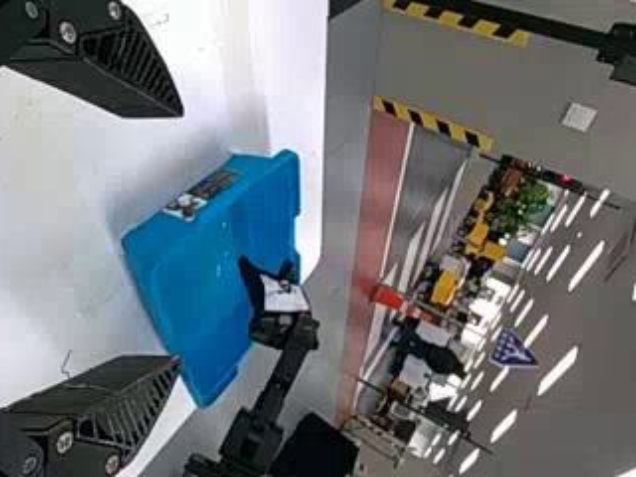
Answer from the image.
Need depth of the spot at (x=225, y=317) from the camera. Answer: 0.6 meters.
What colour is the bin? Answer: The bin is blue.
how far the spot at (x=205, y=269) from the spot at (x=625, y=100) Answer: 2.2 meters.
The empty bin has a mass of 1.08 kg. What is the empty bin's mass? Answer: 1.08 kg
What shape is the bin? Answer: The bin is rectangular with rounded corners.
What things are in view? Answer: A blue bin on a white surface, black gripper fingers, another black robot arm, striped barriers, a plant and ceiling lights are in view.
